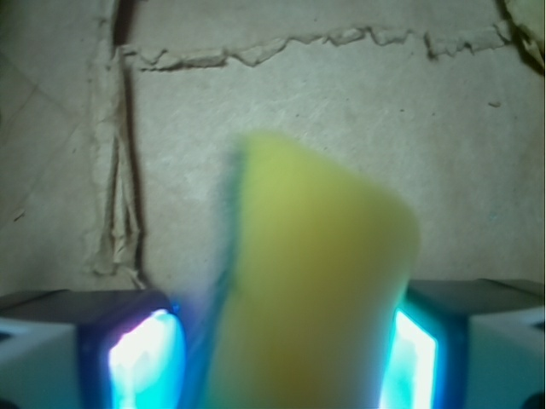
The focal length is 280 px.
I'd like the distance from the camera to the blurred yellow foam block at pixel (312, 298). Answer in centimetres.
6.1 centimetres from the camera.

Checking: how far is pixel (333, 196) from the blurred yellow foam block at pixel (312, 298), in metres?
The distance is about 0.023 metres.

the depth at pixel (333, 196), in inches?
2.5 inches, roughly.

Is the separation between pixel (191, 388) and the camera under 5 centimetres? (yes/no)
no

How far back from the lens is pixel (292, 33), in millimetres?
The depth is 69 millimetres.

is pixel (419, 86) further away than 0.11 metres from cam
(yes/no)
no

